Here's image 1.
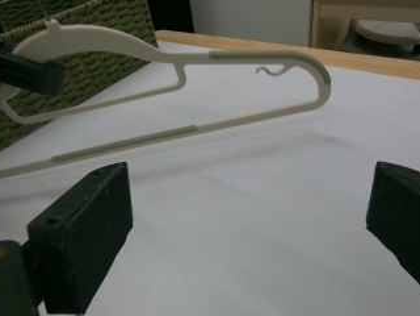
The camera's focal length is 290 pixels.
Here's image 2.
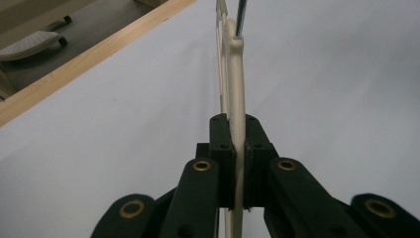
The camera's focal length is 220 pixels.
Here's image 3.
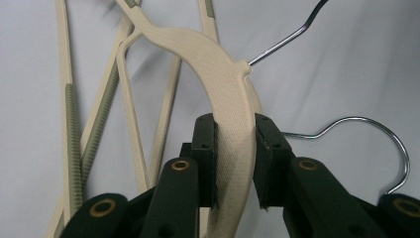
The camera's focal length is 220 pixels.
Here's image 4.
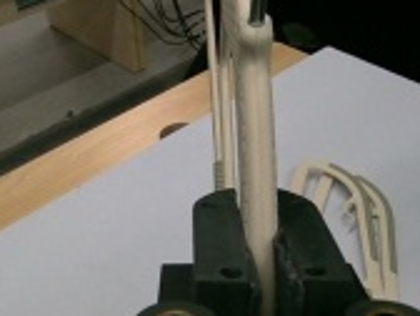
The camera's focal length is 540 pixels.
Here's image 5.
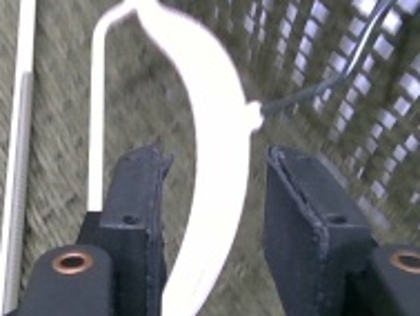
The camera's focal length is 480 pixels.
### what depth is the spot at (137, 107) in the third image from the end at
15 centimetres

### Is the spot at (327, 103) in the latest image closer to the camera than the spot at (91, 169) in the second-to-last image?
Yep

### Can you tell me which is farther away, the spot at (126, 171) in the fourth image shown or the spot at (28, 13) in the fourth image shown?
The spot at (28, 13) in the fourth image shown

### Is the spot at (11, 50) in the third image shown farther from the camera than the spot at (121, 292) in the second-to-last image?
Nope

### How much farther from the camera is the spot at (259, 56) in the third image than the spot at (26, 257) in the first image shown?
10 centimetres

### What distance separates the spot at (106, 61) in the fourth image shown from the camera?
190 centimetres

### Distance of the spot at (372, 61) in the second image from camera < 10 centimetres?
Nope

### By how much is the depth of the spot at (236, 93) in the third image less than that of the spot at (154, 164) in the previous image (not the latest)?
46 centimetres

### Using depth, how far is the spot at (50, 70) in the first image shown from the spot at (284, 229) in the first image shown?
22 centimetres

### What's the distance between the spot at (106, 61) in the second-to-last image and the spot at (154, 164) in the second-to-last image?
143 centimetres

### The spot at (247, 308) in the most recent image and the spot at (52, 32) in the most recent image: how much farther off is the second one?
5 centimetres

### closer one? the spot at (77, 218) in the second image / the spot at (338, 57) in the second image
The spot at (77, 218) in the second image

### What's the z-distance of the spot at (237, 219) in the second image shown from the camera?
9 centimetres

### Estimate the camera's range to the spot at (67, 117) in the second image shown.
29 centimetres

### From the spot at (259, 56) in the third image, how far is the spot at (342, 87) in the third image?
6 centimetres

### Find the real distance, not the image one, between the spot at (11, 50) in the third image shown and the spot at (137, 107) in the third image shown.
15 centimetres

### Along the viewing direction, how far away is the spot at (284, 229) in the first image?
22 centimetres

